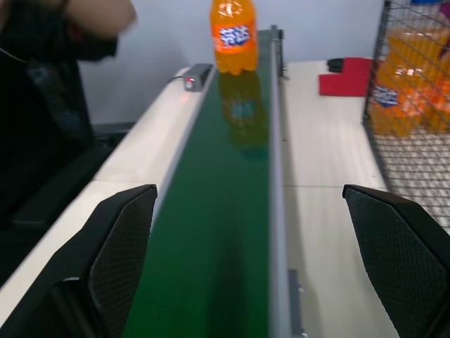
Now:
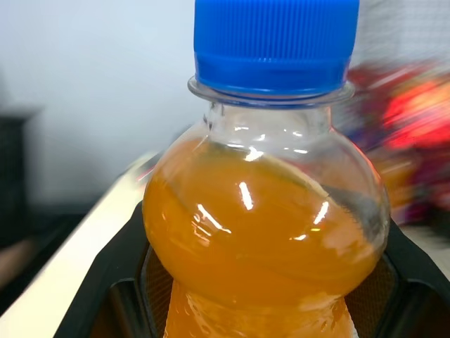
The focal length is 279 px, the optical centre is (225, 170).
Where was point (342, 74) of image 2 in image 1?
out of view
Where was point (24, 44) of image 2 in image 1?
out of view
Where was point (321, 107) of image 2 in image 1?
out of view
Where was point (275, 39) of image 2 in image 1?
out of view
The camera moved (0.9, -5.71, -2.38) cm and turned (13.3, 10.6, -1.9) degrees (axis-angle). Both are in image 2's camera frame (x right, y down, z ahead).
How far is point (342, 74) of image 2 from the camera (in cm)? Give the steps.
Same point in image 1: out of view, so can't triangulate
Depth: about 6.0 cm
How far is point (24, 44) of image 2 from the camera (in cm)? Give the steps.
Same point in image 1: out of view, so can't triangulate
Depth: about 74.2 cm
